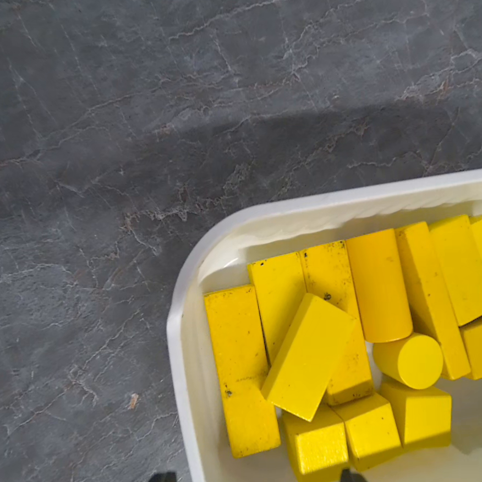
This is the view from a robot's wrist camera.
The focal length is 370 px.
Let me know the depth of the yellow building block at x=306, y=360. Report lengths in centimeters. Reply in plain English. The picture puts the yellow building block at x=306, y=360 at a depth of 20.2 centimetres.
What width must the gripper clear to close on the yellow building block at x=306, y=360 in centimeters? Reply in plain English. The yellow building block at x=306, y=360 measures 3.2 centimetres across.
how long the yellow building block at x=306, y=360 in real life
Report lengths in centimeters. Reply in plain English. At full length, the yellow building block at x=306, y=360 measures close to 6.0 centimetres.
